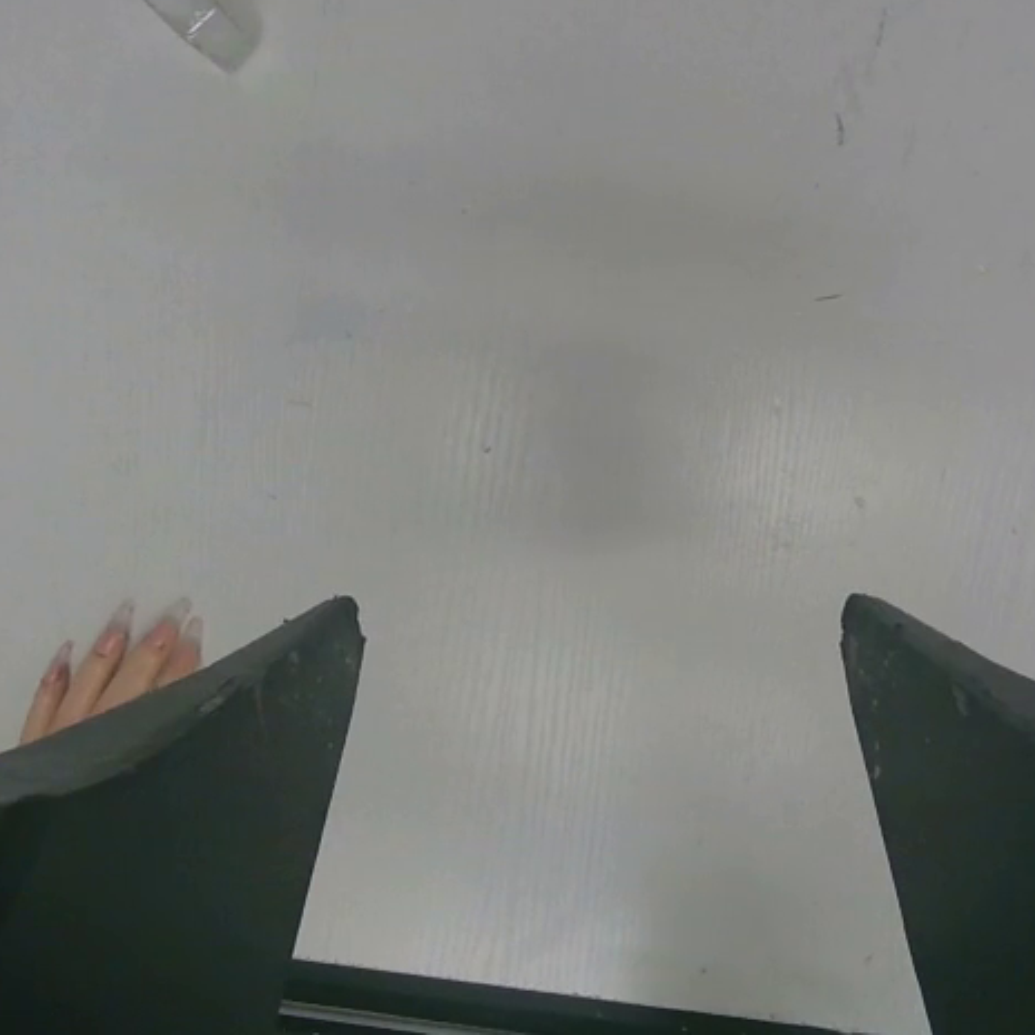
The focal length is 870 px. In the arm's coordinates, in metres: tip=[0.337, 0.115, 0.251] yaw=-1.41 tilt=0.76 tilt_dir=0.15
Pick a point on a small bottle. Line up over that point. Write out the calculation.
Small bottle: pixel (186, 7)
Spot straight below the gripper: (604, 483)
Gap right in the picture ≈ -0.169 m
Gap up in the picture ≈ 0.198 m
Picture right, in the arm's axes = (cos(yaw), sin(yaw)) = (cos(-1.41), sin(-1.41)) = (0.160, -0.987)
Picture up, in the arm's axes = (-sin(yaw), cos(yaw)) = (0.987, 0.160)
Move = gap right × picture right + gap up × picture up = -0.169 × (0.160, -0.987) + 0.198 × (0.987, 0.160) = (0.168, 0.198) m
Target = tip + move = (0.337, 0.115) + (0.168, 0.198) = (0.505, 0.313) m
Distance to move = √(0.168² + 0.198²) = 0.260 m
Lined up to begin with (within 0.02 m)? 0.260 ≥ 0.02, so no
